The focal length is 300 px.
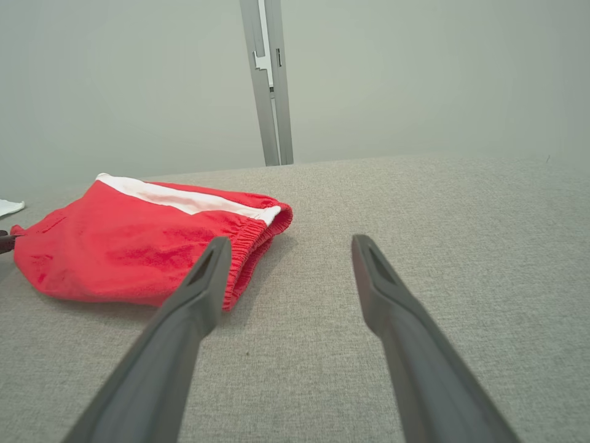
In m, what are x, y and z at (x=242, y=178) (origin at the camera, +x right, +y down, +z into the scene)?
(-0.076, -0.062, 0.434)

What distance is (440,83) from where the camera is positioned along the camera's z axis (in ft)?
2.21

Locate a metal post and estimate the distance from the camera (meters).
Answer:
[262,80], 0.669 meters

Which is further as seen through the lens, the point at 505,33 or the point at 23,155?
the point at 23,155

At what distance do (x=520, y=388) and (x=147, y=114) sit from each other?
796 mm

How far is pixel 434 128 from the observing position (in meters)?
0.73

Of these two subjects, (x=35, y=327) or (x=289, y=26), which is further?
(x=289, y=26)

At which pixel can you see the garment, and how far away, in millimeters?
[133,246], 236 millimeters

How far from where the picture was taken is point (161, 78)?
0.66 m

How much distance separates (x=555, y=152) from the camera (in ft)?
2.48

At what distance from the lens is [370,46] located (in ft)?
2.08

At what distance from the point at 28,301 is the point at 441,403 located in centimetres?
33.2

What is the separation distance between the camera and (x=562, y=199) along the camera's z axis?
32.9 centimetres

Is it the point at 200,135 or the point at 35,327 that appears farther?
the point at 200,135

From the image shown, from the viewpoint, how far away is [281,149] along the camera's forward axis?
0.76m

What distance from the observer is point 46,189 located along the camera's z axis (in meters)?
0.47

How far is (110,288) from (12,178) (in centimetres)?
88.8

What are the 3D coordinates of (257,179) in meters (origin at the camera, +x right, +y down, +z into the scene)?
(-0.052, -0.058, 0.423)

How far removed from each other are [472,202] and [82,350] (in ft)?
1.26
